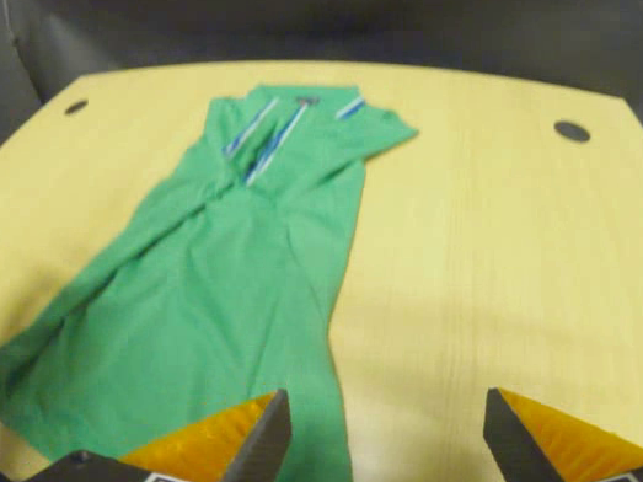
(1) How far into the scene is pixel x=242, y=167, counting from the camera? [cm] Just the number.
Solution: 41
(2) How much extra depth does pixel x=521, y=176 have over pixel x=394, y=407? [cm] Just the number.
Solution: 14
(3) Relative to pixel x=585, y=387, how far back does pixel x=346, y=150 sit? [cm] Just the number.
Solution: 20
(4) How much is the distance from pixel x=242, y=167 to pixel x=585, y=387? [cm] Just the number.
Solution: 40
